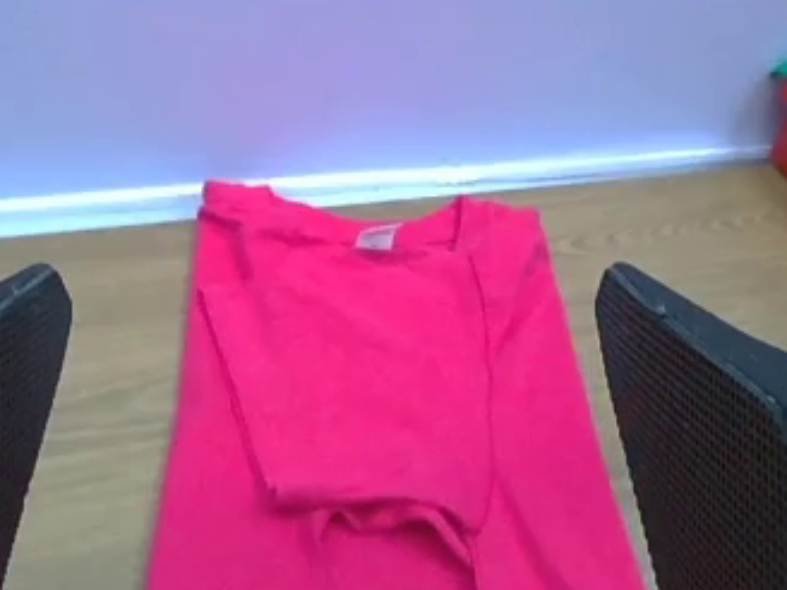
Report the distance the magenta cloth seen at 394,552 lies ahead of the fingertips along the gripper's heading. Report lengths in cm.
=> The magenta cloth seen at 394,552 is 8.2 cm ahead.
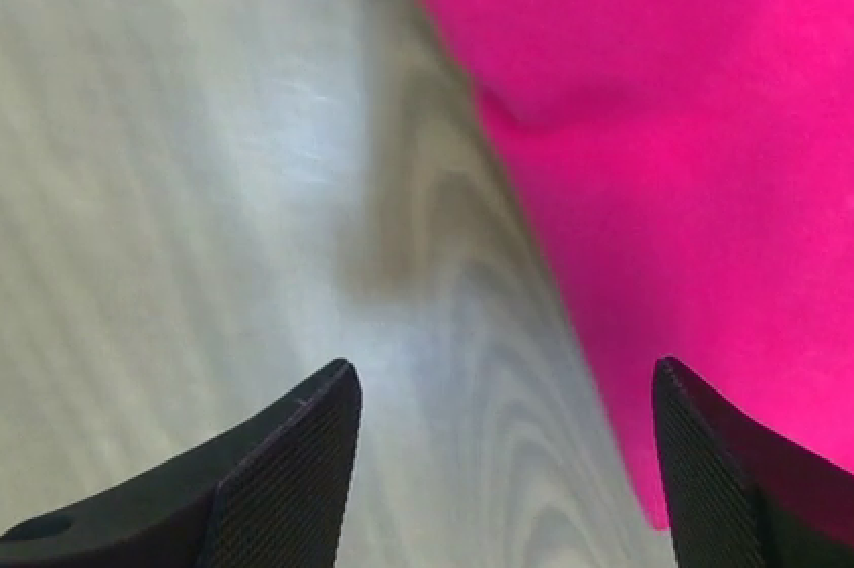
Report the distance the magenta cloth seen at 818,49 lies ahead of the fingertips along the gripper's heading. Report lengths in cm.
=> The magenta cloth seen at 818,49 is 5.1 cm ahead.
